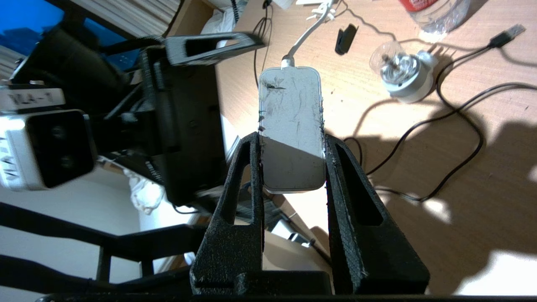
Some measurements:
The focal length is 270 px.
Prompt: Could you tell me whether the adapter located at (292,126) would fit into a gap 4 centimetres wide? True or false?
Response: True.

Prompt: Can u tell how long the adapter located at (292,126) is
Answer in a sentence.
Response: Based on the photo, the length of the adapter located at (292,126) is estimated at 5.5 centimetres.

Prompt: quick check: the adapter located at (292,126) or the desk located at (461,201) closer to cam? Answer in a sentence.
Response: Of the adapter located at (292,126) and the desk located at (461,201), the camera is closer to the adapter.

